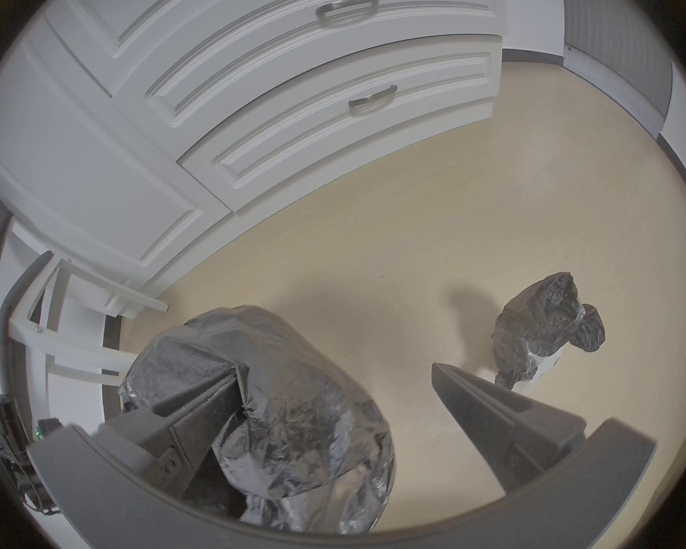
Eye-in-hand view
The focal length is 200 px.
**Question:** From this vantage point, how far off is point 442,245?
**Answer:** 33.1 centimetres.

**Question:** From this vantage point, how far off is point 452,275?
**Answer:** 30.7 centimetres.

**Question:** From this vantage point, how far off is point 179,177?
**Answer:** 29.8 centimetres.

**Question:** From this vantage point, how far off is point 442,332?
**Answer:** 28.0 centimetres.

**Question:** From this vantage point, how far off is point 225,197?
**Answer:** 38.8 centimetres.

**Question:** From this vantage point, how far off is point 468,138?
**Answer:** 40.5 centimetres.

